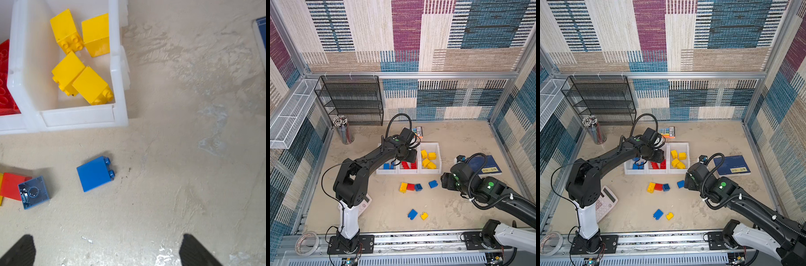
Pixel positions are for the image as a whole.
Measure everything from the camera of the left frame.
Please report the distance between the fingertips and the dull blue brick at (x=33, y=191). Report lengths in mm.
181
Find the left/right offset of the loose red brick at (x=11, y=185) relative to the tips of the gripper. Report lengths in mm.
left: 134
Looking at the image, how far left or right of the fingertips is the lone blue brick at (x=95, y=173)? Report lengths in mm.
left: 13
